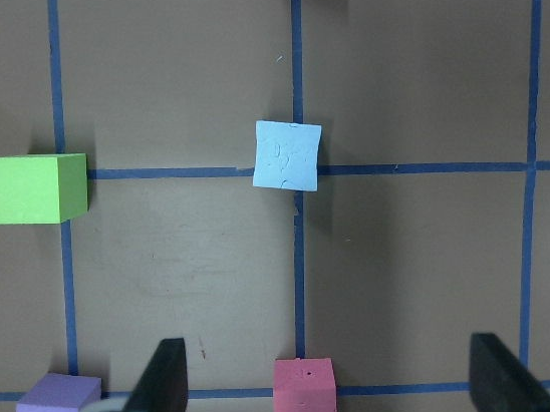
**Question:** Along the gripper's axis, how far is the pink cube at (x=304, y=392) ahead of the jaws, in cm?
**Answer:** Still 26.3 cm.

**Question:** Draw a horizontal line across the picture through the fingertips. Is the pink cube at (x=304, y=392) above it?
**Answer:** No.

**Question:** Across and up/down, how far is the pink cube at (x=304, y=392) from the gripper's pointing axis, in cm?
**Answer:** Move the gripper 0.1 cm to the right and 17.6 cm down.

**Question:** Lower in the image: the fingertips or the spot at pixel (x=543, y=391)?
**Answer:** The spot at pixel (x=543, y=391) is lower in the image.

